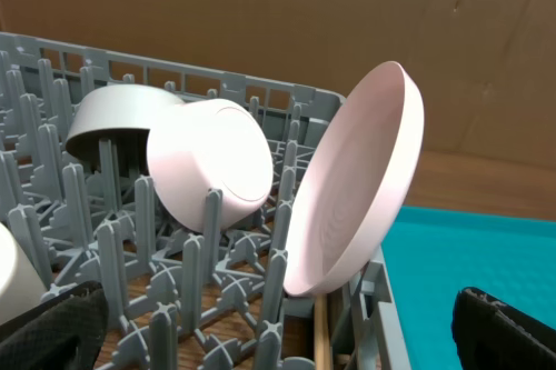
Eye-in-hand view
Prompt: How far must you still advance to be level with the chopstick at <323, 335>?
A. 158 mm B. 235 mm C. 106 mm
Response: C

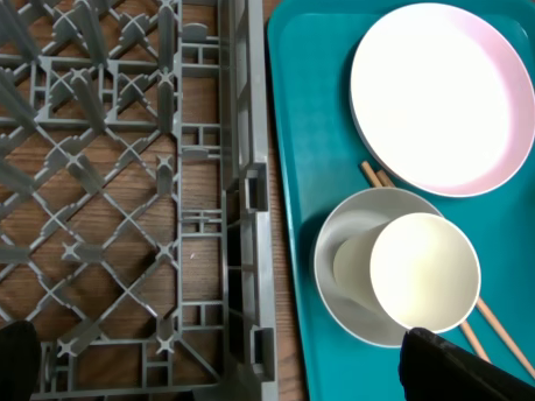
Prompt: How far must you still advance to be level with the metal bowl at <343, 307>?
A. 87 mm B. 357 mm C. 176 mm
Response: C

